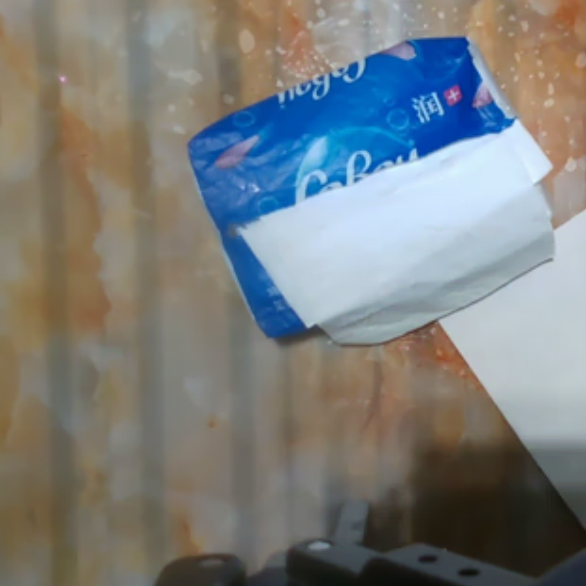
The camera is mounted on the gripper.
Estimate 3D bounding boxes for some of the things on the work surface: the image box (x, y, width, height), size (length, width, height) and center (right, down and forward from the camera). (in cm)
- white paper sheet: [241, 122, 311, 223]; [13.3, 7.1, 4.8]; [5.7, -2.2, 39.9] cm
- blue tissue pack: [188, 38, 326, 299]; [15.4, 9.1, 4.6]; [2.2, -6.4, 40.4] cm

